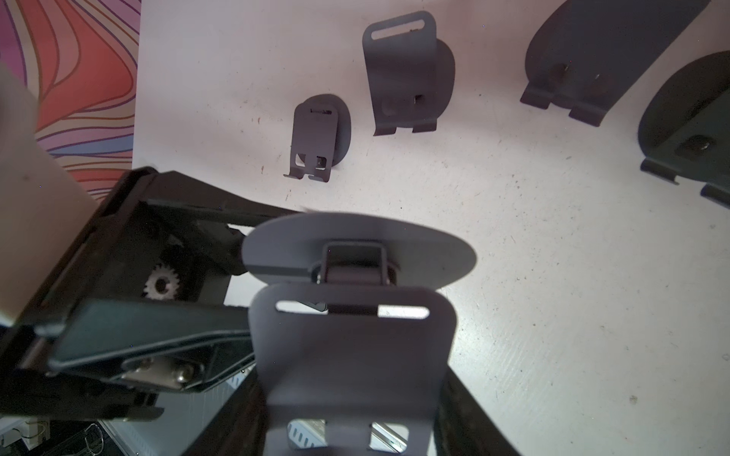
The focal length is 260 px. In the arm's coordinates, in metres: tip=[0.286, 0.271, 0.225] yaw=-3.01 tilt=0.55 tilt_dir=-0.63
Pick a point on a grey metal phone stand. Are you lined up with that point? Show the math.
Grey metal phone stand: at (351, 355)
Going straight down, the gripper lands at: (354, 373)
Offset right in the image ~ 0.006 m
Offset up in the image ~ 0.017 m
Image right, in the arm's axes = (cos(yaw), sin(yaw)) = (cos(-3.01), sin(-3.01)) = (-0.991, -0.131)
Image up, in the arm's axes = (-sin(yaw), cos(yaw)) = (0.131, -0.991)
Move = offset right * image right + offset up * image up = 0.006 * (-0.991, -0.131) + 0.017 * (0.131, -0.991) = (-0.004, -0.018) m
Goal = tip + move = (0.286, 0.271) + (-0.004, -0.018) = (0.282, 0.253) m
Length of the move = sqrt((-0.004)**2 + (-0.018)**2) = 0.018 m
Lined up (within 0.02 m)? 0.018 < 0.02, so yes
